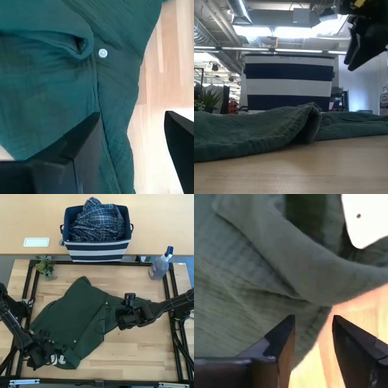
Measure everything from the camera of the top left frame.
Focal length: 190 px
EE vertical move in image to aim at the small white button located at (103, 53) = up
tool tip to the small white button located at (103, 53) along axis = 16 cm
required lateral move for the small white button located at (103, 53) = left
